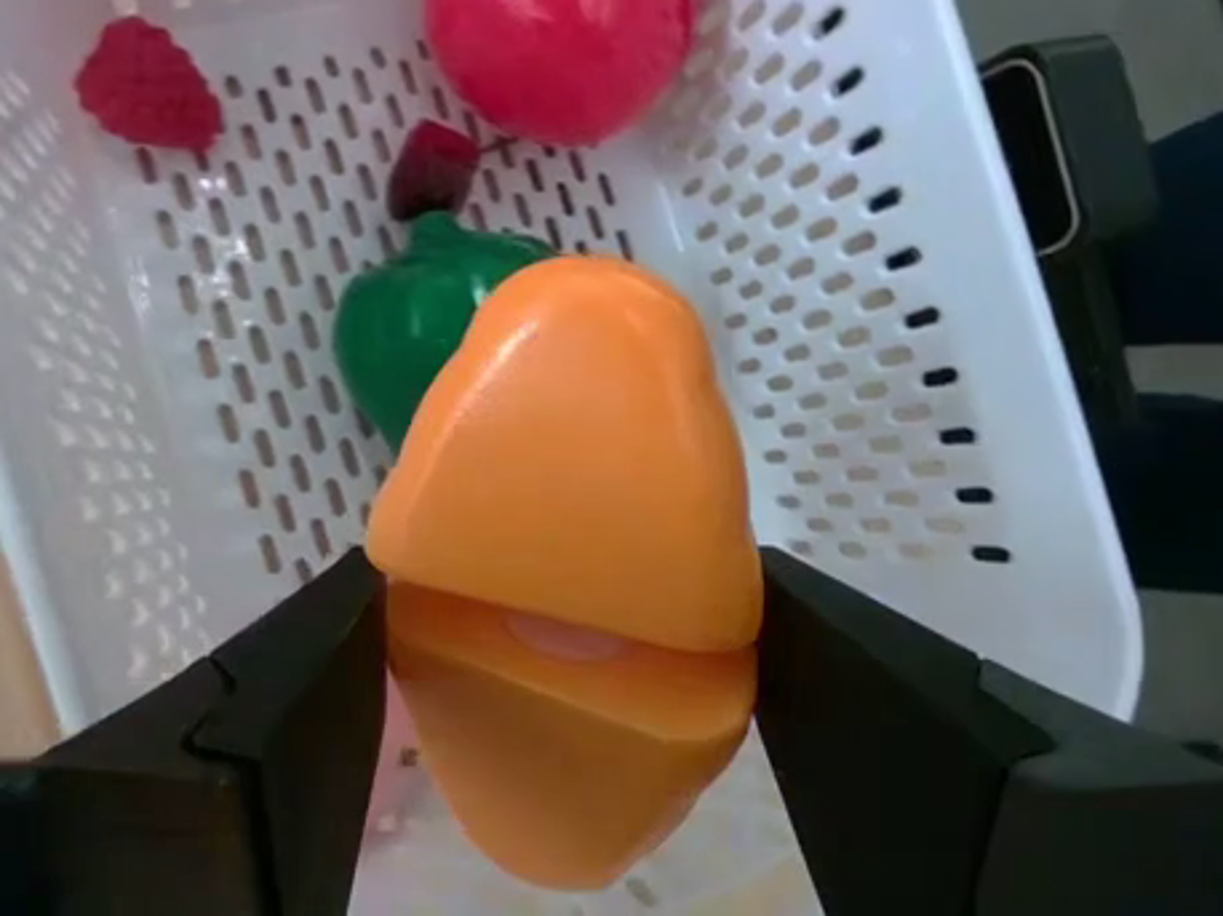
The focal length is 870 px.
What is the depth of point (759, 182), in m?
0.18
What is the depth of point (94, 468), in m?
0.13
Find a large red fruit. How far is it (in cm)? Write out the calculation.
Position in the image: (559, 30)
Edge pixels: (433, 50), (690, 50)
Size in pixels = 690 - 433 = 257 px
True size ≈ 5.2 cm
Depth = focal length · true size / size in pixels = 870 · 5.2 / 257 = 17.6 cm
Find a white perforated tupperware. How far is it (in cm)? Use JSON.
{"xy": [4, 412], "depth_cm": 10.2}
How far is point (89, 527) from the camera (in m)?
0.12
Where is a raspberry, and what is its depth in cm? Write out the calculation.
Position in the image: (150, 86)
Edge pixels: (127, 139), (180, 50)
Size in pixels = √((180 - 127)² + (139 - 50)²) = 104 px
True size ≈ 2.1 cm
Depth = focal length · true size / size in pixels = 870 · 2.1 / 104 = 17.6 cm
